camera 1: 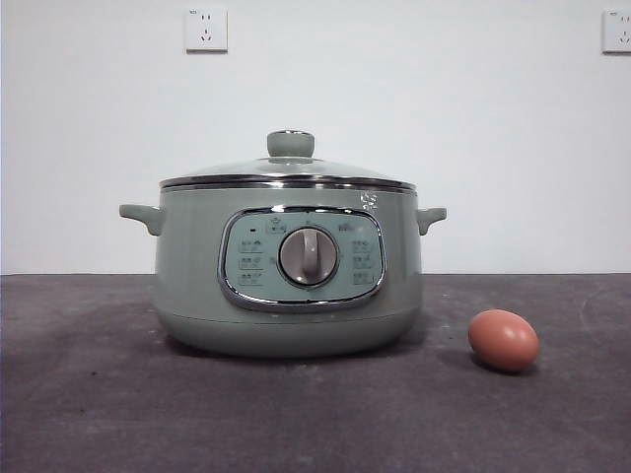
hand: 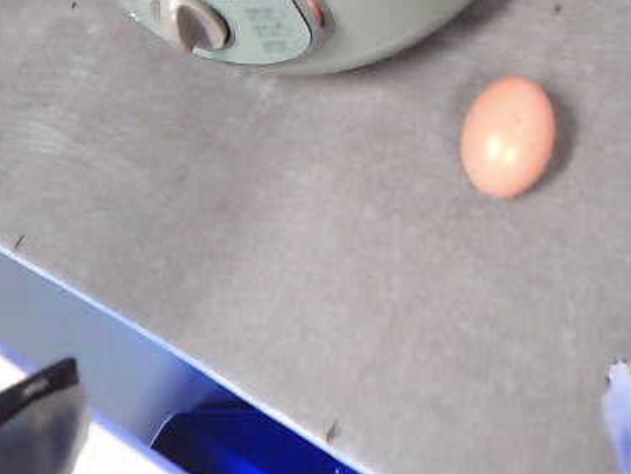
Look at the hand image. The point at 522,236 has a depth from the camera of 14.4 inches.
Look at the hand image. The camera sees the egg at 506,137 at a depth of 13.5 inches.
